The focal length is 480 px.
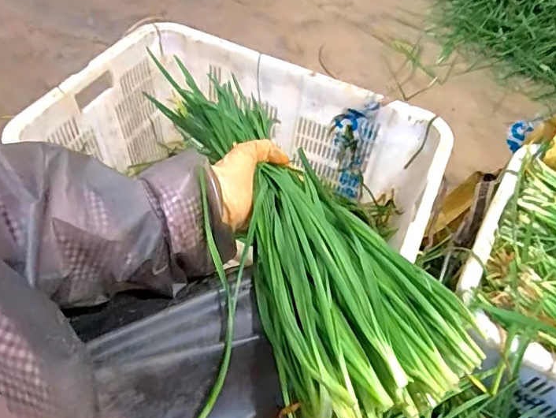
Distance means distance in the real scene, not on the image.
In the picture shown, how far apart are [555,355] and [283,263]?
424 mm

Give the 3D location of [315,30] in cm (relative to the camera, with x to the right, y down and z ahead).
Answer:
(13.7, -64.4, 174.8)

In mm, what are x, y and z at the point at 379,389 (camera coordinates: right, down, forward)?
(78, 138, 357)

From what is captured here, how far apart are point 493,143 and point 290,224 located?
4.143ft

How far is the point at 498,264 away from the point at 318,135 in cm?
49.7

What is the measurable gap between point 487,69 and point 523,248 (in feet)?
4.02

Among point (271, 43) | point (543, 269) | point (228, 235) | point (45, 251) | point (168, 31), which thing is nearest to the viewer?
point (45, 251)

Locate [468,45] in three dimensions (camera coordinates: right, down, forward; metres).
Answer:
(0.725, -0.619, 1.809)

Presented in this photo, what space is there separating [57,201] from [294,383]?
23.8 centimetres

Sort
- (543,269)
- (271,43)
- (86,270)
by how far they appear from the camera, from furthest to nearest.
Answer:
(271,43) > (543,269) > (86,270)

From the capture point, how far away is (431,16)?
6.407 ft

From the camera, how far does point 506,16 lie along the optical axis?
1870mm

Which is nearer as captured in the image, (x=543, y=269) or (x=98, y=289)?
(x=98, y=289)

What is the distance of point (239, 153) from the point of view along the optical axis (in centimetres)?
51.0

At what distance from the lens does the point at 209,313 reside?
17.42 inches

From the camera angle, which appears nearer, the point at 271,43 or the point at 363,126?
the point at 363,126

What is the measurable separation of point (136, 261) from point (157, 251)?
0.066 ft

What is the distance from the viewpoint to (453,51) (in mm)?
1783

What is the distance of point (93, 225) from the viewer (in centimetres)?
38.8

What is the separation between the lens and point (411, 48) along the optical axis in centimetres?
177.5

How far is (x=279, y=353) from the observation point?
40.3cm

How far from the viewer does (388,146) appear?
1.01 meters
